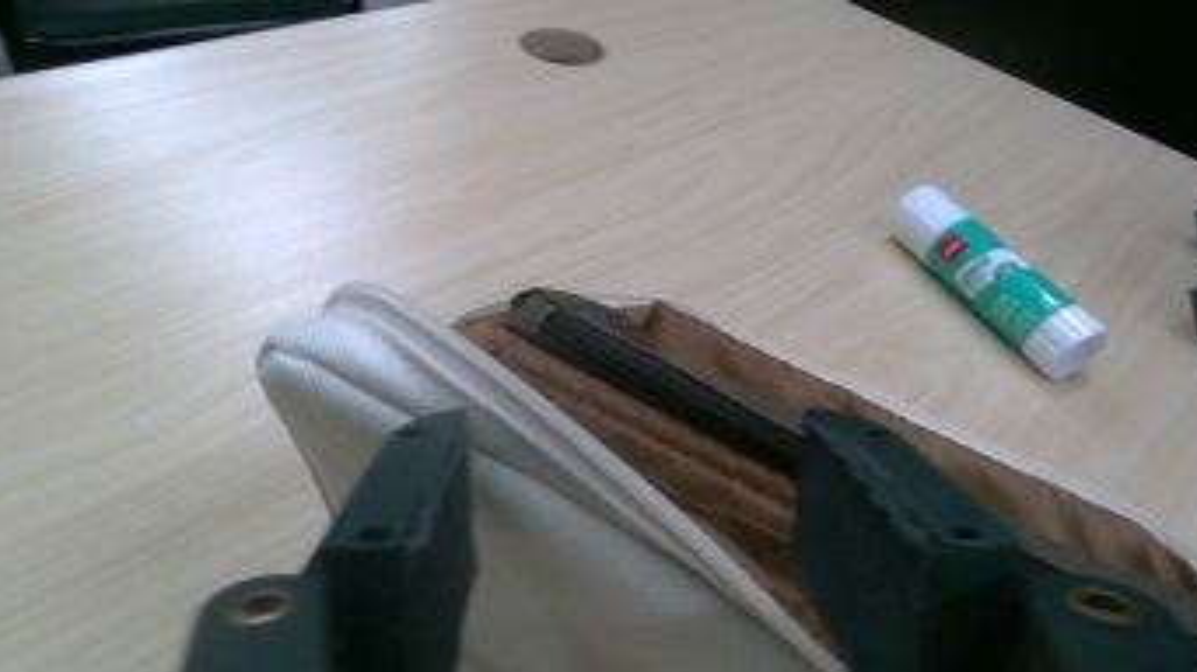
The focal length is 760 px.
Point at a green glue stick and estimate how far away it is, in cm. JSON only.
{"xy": [1044, 323], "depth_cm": 28.1}
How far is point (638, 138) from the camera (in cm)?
37.7
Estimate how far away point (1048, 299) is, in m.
0.283
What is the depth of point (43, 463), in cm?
21.5
